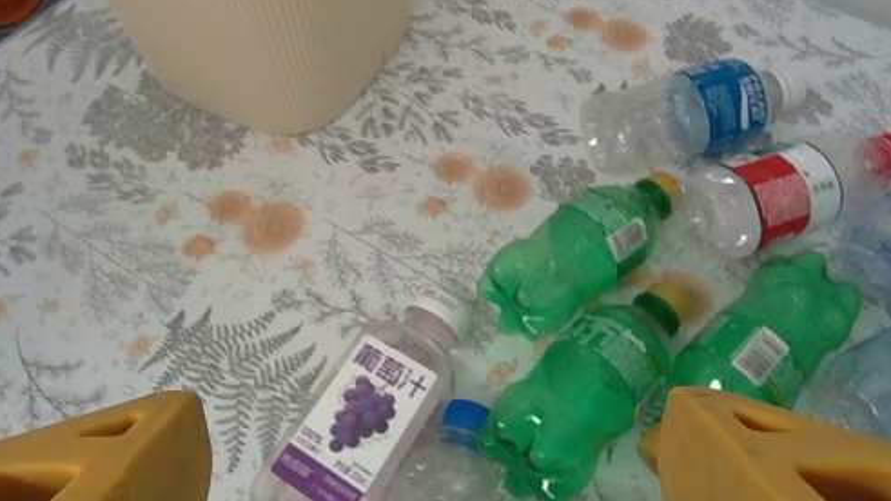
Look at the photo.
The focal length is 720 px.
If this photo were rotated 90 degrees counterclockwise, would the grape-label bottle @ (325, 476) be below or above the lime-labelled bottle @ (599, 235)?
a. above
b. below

b

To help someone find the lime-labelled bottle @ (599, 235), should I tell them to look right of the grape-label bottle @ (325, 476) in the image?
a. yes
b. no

a

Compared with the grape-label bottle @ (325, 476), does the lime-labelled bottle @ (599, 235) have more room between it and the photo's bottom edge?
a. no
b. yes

b

